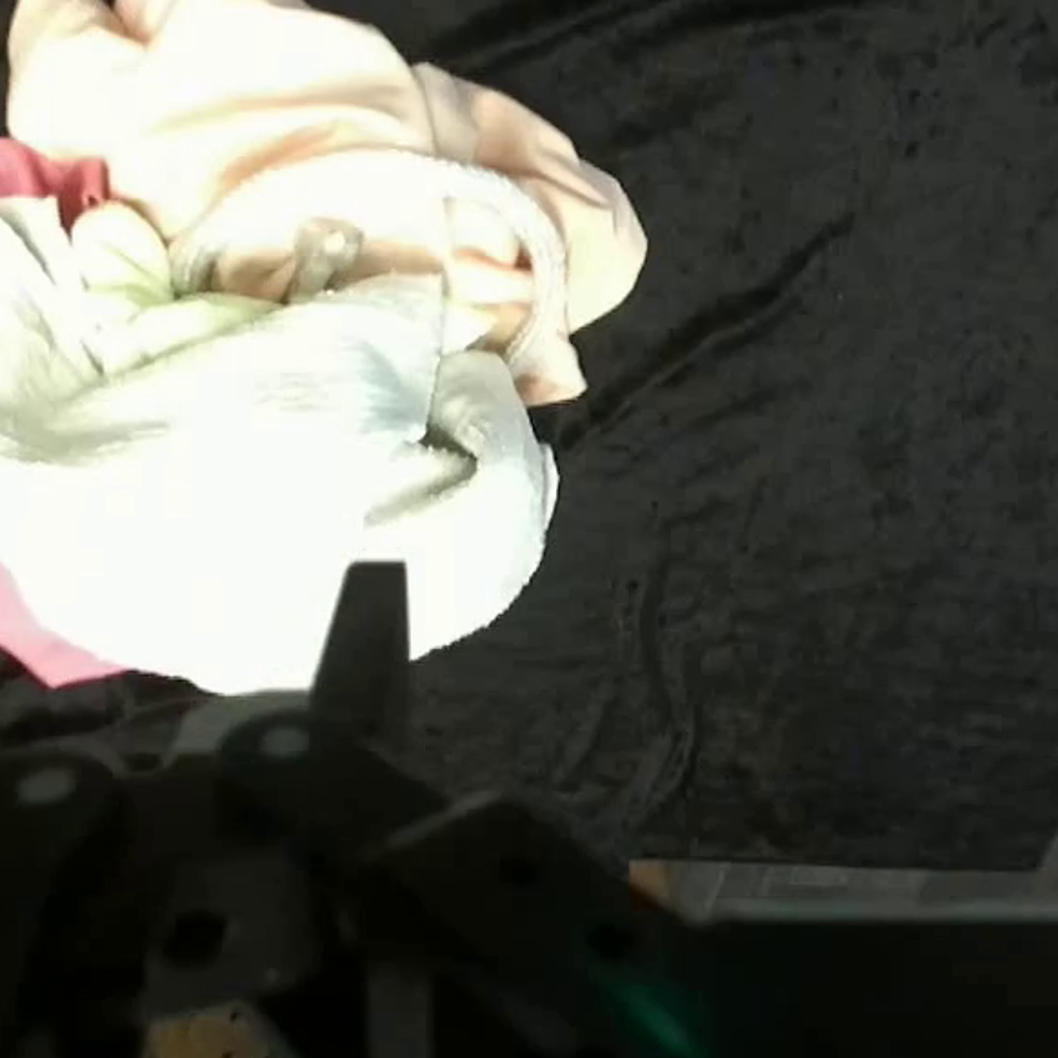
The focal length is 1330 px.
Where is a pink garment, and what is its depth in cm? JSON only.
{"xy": [209, 86], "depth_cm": 47.7}
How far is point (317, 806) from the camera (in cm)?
10.6
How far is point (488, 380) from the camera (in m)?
0.566
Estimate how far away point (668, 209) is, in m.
0.581
